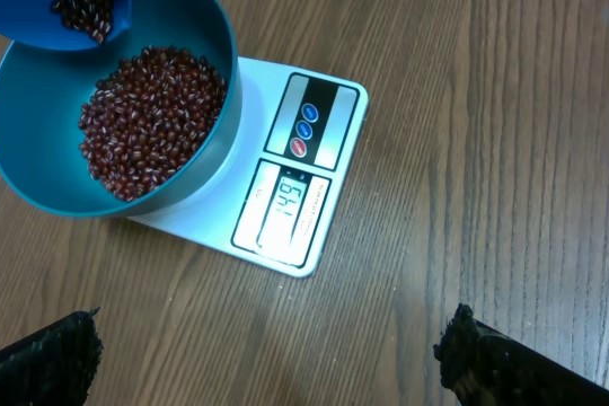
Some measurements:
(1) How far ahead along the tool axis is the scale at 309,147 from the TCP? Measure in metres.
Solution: 0.191 m.
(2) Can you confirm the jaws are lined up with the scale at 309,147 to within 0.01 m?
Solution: No.
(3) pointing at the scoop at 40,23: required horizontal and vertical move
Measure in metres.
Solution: Left: 0.159 m / up: 0.074 m.
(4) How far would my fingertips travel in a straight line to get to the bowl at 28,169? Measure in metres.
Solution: 0.217 m.
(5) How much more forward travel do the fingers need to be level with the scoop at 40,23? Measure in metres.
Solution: 0.200 m.
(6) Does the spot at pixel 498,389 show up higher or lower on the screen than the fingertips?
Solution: Lower.
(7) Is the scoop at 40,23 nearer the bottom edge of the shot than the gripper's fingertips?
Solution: No.
